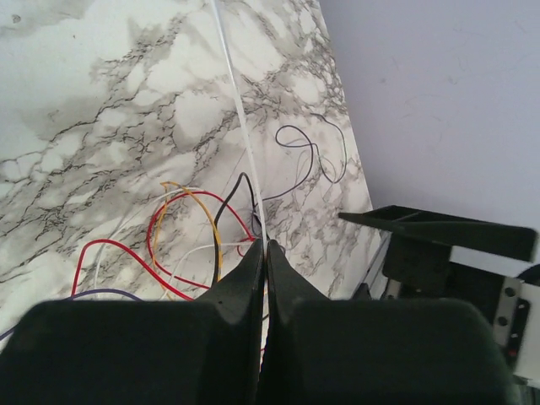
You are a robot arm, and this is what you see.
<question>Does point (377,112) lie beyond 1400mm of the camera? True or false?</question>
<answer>false</answer>
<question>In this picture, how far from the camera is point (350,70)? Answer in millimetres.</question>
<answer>approx. 680mm</answer>
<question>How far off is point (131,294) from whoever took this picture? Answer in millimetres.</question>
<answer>approx. 244mm</answer>
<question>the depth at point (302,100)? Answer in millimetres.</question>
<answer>approx. 492mm</answer>
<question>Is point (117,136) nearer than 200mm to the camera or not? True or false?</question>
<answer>false</answer>
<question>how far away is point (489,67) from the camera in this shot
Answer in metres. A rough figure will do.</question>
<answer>approx. 0.56m</answer>
